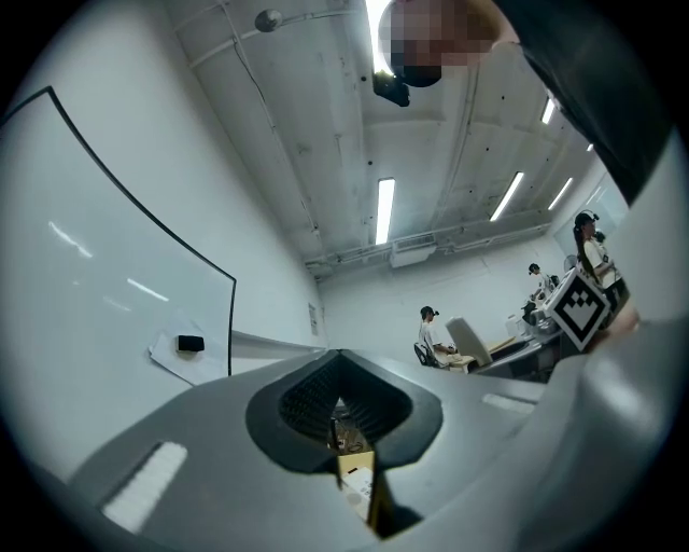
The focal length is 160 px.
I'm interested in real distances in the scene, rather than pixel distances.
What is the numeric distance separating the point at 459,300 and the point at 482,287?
78.6 cm

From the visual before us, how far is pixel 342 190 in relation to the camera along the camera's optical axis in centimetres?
233.7

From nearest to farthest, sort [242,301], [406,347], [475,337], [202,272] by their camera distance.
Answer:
[475,337]
[202,272]
[242,301]
[406,347]

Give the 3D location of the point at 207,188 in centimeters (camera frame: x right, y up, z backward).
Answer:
(-96.5, 60.9, -85.9)

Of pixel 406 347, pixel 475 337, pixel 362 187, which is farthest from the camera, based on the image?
pixel 406 347

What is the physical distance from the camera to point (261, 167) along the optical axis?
1.649m

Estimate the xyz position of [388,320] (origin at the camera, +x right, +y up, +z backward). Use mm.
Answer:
(913, -970, -3289)

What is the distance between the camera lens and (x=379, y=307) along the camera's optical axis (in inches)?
135.13

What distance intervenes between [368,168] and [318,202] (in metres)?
0.920

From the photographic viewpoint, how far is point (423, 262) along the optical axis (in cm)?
373.4

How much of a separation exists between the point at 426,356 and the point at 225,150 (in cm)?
342.9

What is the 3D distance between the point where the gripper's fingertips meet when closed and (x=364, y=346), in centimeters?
335.5

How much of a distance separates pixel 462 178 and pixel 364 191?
1915mm

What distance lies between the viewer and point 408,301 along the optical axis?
3.399 metres

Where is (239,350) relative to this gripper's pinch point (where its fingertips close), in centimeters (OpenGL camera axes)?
(-82.1, -53.6, -95.3)

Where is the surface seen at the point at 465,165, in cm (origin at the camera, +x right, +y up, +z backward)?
(211.5, 191.4, -213.6)

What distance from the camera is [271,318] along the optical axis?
1447mm

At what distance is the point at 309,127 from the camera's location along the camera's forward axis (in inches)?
59.81

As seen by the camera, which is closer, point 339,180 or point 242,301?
point 242,301

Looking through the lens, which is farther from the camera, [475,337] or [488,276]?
[488,276]

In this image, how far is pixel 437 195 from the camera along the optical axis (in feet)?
8.799

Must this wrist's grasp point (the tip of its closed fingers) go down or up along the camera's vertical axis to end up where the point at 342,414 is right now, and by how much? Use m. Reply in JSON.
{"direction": "down", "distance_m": 1.211}

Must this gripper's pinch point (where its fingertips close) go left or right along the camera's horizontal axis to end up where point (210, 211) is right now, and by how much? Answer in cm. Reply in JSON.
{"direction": "left", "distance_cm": 92.6}

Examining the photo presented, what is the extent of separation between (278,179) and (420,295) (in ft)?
11.269

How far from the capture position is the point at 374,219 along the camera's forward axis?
9.574 feet

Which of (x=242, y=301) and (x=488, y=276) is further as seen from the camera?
(x=488, y=276)

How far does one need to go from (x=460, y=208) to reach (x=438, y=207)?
614mm
